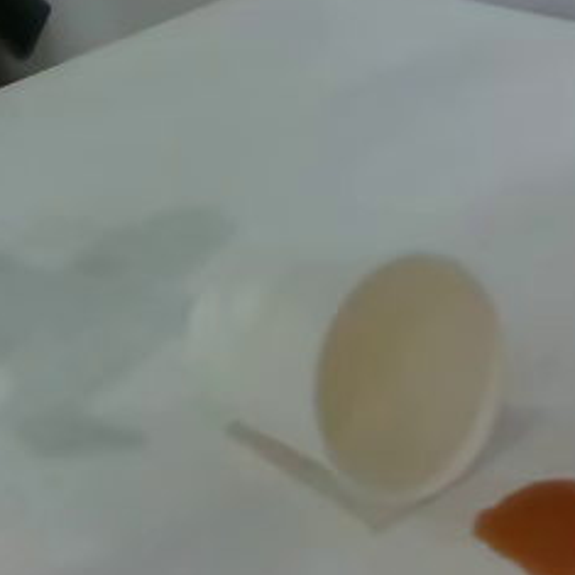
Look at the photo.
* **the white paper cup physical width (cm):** 9
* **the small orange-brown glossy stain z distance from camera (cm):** 42
